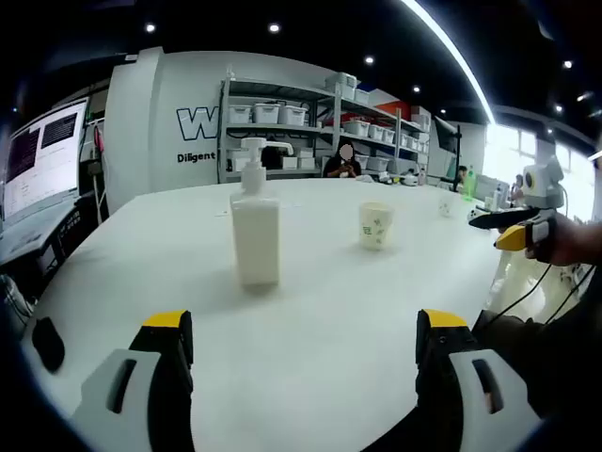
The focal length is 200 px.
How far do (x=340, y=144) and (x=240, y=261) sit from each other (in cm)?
273.6

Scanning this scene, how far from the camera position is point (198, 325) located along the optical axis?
18.9cm

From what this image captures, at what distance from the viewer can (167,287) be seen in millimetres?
239

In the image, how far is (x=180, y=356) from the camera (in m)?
0.060

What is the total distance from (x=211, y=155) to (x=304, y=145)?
1.619m

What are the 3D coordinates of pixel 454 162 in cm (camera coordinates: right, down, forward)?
(160.2, -69.5, 161.9)

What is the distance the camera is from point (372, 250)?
0.392m

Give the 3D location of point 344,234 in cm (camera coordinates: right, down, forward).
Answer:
(9.1, 1.8, 46.2)

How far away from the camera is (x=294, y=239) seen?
1.410 feet

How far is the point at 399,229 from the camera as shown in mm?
514

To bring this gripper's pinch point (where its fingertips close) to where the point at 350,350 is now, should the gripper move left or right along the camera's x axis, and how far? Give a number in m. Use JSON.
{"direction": "right", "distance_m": 0.049}

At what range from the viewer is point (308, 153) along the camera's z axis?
10.026ft

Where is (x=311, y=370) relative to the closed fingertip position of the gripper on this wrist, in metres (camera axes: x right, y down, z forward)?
(0.008, 0.085, 0.028)

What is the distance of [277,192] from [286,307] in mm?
718

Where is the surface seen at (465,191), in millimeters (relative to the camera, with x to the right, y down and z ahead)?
(1182, -263, 1113)

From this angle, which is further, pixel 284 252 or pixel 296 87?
pixel 296 87

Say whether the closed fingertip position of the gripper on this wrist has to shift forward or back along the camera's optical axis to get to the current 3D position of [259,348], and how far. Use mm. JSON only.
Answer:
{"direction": "forward", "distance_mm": 49}

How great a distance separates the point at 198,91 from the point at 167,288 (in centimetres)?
307.1

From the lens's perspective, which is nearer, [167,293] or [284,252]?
[167,293]

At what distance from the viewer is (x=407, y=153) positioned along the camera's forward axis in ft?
12.382

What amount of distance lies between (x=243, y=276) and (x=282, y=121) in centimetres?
254.6

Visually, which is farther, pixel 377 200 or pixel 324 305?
pixel 377 200

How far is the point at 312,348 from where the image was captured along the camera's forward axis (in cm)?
17.8

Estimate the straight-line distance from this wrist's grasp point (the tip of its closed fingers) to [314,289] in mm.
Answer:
154

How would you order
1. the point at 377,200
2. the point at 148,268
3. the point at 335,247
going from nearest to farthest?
the point at 148,268 → the point at 335,247 → the point at 377,200

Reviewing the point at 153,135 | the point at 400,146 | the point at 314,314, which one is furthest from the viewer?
the point at 400,146

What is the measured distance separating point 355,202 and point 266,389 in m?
0.724
